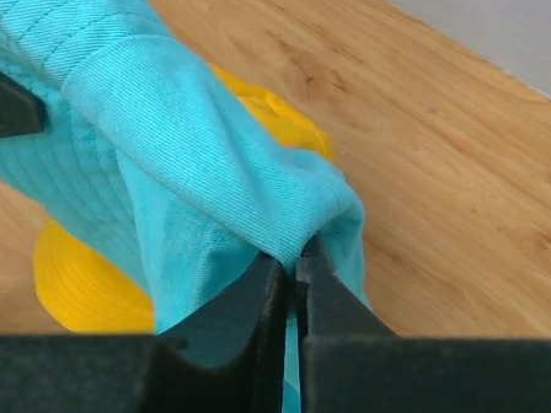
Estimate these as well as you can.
- point (x=506, y=331) or point (x=156, y=133) nearer camera: point (x=156, y=133)
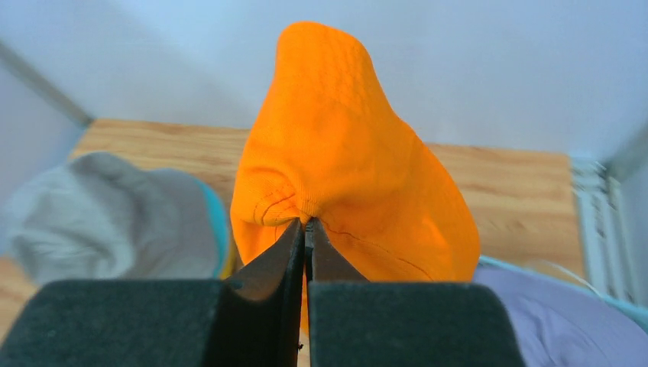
- point (x=181, y=251) or point (x=125, y=245) nearer camera: point (x=125, y=245)
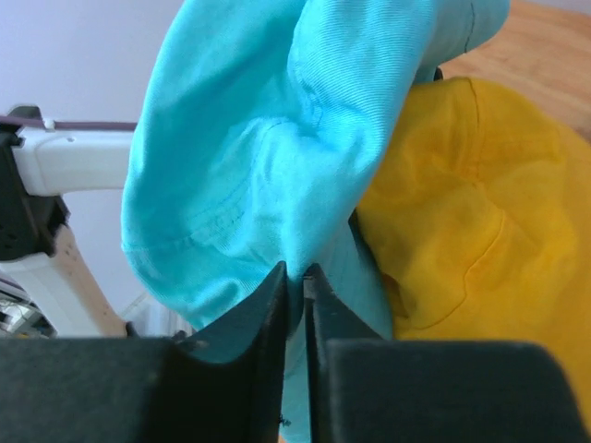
- point (x=31, y=274) or point (x=418, y=127) nearer camera: point (x=418, y=127)
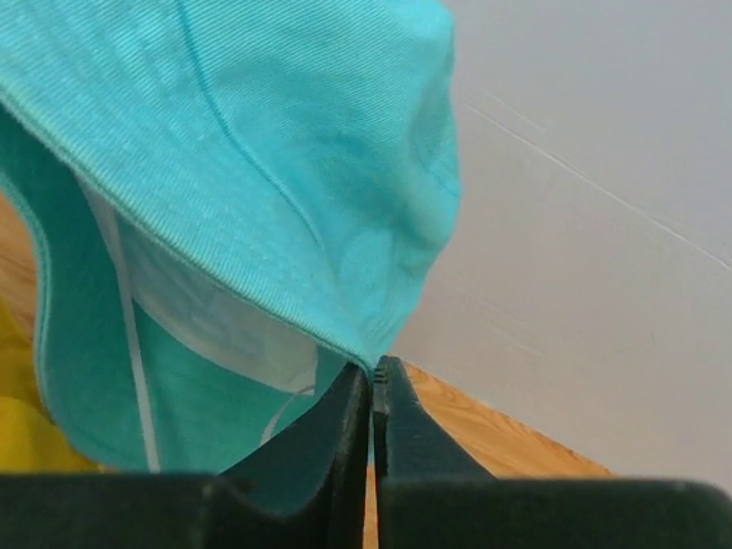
- point (x=571, y=67) or point (x=592, y=321) nearer camera: point (x=571, y=67)
